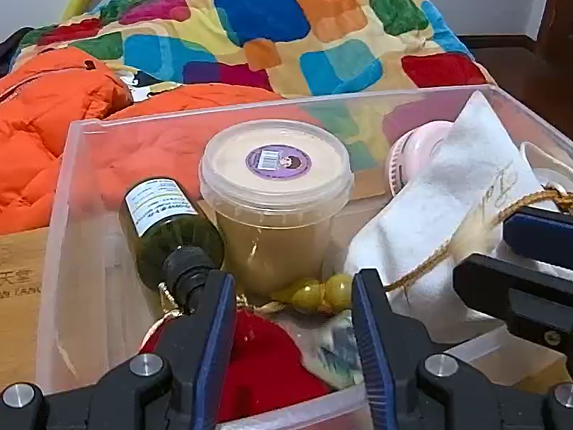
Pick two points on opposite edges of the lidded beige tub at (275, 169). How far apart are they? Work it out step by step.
Physical size: about 7.8 cm
Edge pixels: (256, 121), (310, 277)
Size in the image = sqrt((310 - 256)^2 + (277 - 121)^2) = 165 px
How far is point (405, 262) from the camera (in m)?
0.18
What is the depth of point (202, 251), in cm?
17.8
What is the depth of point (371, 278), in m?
0.11
